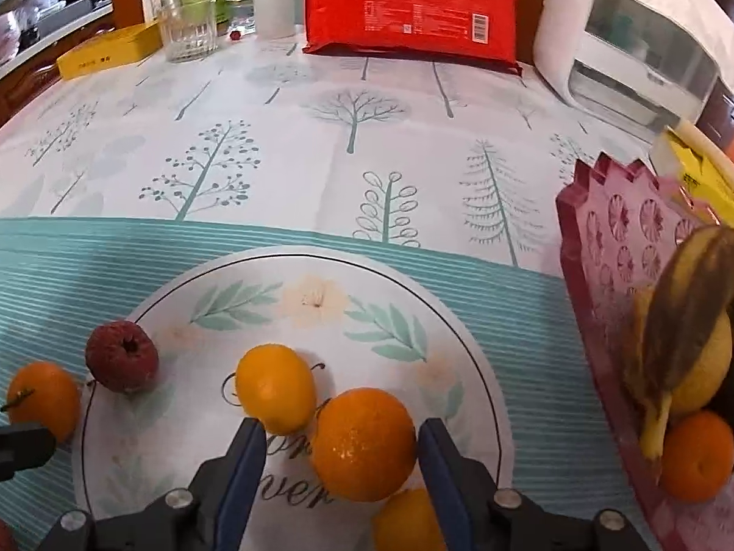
how wide would u say the larger orange-red fruit at (362, 458) is
Roughly is fine.
Answer:
~3 cm
